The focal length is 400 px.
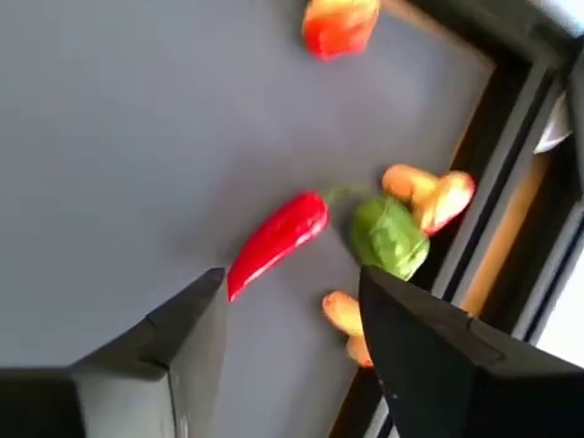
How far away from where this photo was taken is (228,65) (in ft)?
0.477

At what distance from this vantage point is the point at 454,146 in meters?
0.187

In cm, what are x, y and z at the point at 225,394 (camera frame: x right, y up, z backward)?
(-3.0, -7.8, -17.2)

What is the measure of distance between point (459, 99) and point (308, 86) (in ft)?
0.237

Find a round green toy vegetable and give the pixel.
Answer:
(389, 237)

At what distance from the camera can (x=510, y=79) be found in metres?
0.178

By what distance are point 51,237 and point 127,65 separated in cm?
6.8

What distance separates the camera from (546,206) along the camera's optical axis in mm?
200

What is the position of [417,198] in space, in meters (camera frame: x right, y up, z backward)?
(0.051, 0.008, -0.165)

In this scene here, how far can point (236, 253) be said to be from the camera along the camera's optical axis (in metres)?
0.161

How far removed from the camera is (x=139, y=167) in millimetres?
141

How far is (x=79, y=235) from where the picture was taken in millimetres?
138

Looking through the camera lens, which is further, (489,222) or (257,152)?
(489,222)

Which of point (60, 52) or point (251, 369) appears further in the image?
point (251, 369)

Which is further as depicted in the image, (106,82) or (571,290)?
(571,290)

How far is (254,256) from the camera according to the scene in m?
0.155

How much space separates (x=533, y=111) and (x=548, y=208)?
0.166 ft

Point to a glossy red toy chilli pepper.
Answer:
[279, 243]

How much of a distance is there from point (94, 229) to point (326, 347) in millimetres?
115
